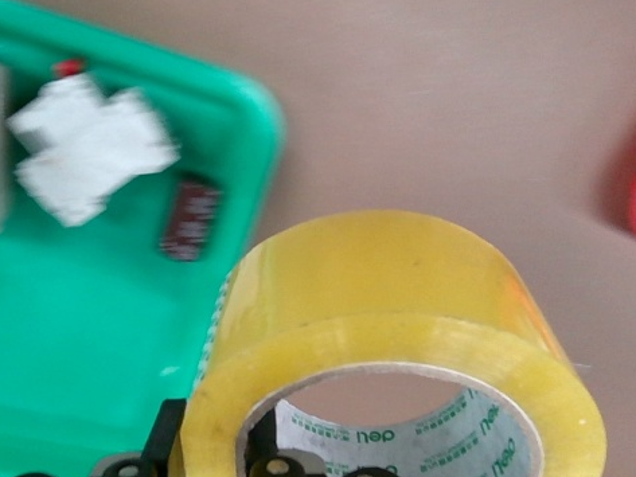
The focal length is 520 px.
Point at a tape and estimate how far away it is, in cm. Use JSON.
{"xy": [355, 292], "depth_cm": 11.7}
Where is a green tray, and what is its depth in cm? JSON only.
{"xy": [55, 339], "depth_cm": 36.9}
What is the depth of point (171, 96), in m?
0.308
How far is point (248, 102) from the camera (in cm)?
29.5
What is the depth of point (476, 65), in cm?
31.9
